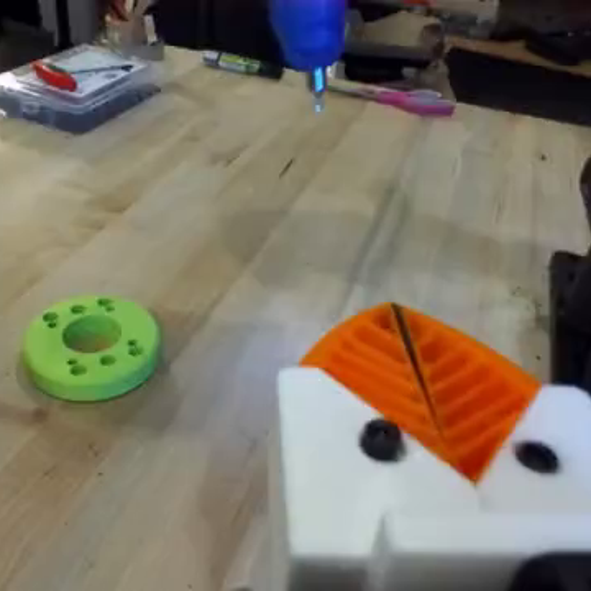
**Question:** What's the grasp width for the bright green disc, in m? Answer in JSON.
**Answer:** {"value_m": 0.085}

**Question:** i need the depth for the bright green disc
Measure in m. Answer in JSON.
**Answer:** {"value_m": 0.410}

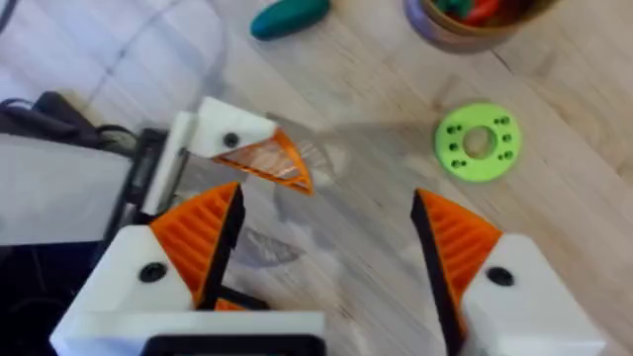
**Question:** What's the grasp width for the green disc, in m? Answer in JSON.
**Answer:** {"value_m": 0.093}

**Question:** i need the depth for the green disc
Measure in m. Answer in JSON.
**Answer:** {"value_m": 0.393}

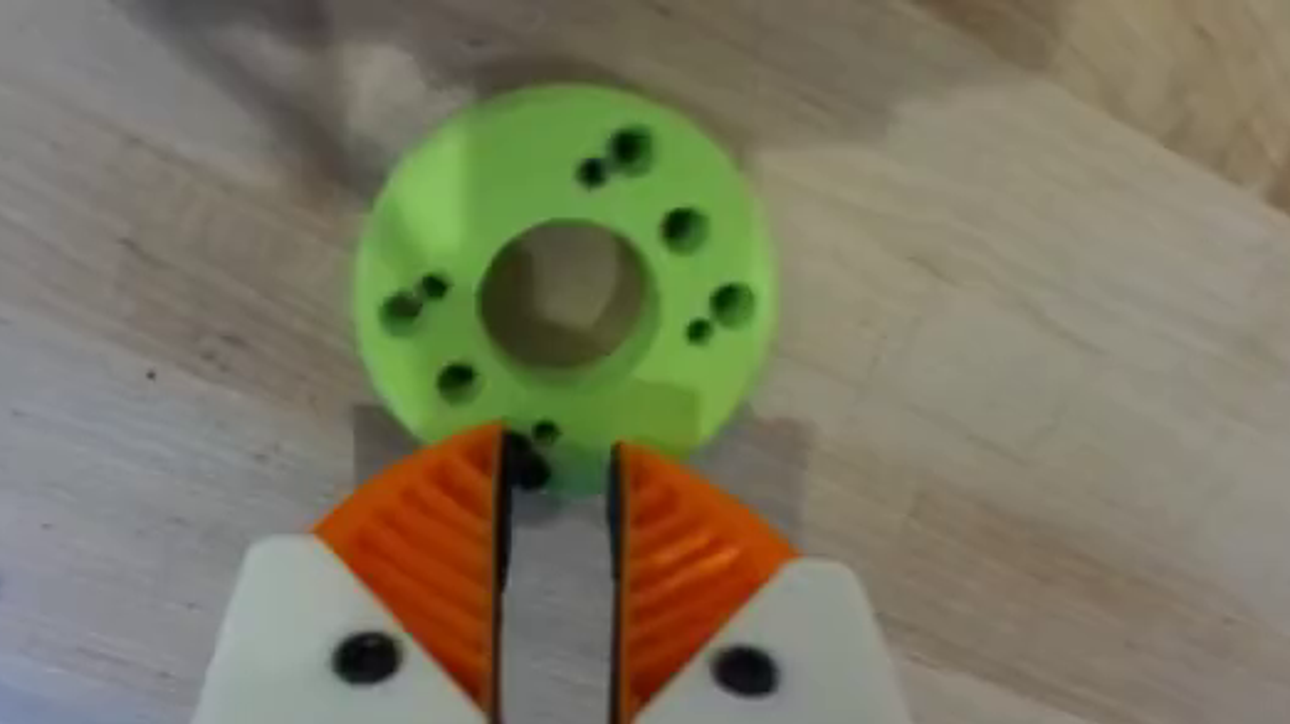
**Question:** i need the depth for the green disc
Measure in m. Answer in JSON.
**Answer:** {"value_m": 0.181}

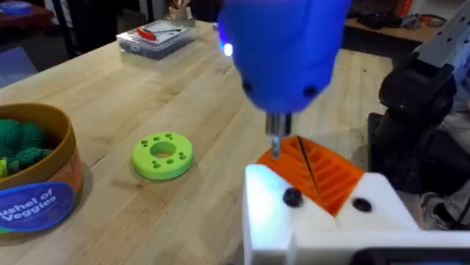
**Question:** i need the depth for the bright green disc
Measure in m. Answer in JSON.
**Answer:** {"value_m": 0.407}

